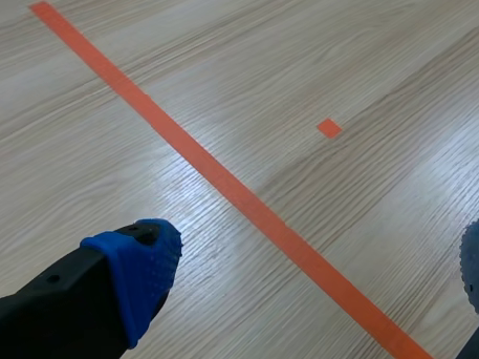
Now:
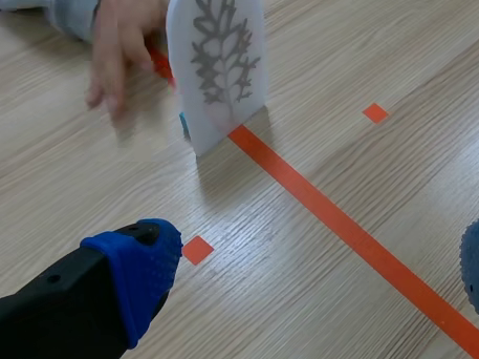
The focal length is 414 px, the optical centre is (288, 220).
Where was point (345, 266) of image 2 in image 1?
[292, 286]
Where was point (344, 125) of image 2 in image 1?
[296, 139]
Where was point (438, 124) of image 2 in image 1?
[391, 142]
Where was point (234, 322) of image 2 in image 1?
[170, 348]
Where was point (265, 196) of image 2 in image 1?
[210, 212]
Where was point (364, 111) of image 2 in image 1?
[317, 126]
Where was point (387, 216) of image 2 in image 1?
[337, 235]
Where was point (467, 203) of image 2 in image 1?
[419, 222]
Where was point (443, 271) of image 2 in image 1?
[394, 292]
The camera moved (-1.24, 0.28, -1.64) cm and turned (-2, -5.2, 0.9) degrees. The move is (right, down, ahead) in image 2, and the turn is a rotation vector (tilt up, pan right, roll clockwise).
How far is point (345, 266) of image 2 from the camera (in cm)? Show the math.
Match in image 1: (292, 286)
Lens distortion: small
Without the rotation = (292, 286) rotated by (2, 5.2, -0.9) degrees = (331, 271)
Disparity in x = 331 − 345 = -14 px
Pixels from centre = 331 − 288 = 43 px
Depth = (focal length × move right − pixels from centre × move ahead) / disparity = (414 × (-1.24) − 43 × (-1.64)) / (-14) = (-513.36 − (-70.52)) / (-14) = -442.84 / (-14) = 31.6 cm
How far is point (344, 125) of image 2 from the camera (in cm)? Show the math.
Match in image 1: (296, 139)
Lens distortion: small
Without the rotation = (296, 139) rotated by (2, 5.2, -0.9) degrees = (333, 123)
Disparity in x = 333 − 344 = -11 px
Pixels from centre = 333 − 288 = 45 px
Depth = (focal length × move right − pixels from centre × move ahead) / disparity = (414 × (-1.24) − 45 × (-1.64)) / (-11) = (-513.36 − (-73.8)) / (-11) = -439.56 / (-11) = 40.0 cm
